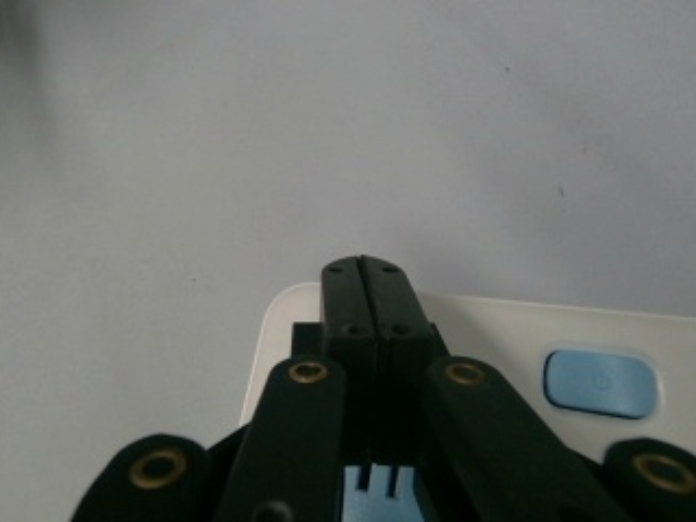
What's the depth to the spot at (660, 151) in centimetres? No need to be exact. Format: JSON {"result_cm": 14}
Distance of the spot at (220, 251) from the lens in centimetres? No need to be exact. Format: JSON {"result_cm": 16}
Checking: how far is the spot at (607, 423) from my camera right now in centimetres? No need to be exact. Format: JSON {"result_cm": 9}
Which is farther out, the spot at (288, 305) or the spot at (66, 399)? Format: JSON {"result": "spot at (66, 399)"}
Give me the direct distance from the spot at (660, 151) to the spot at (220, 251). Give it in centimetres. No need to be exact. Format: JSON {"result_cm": 14}
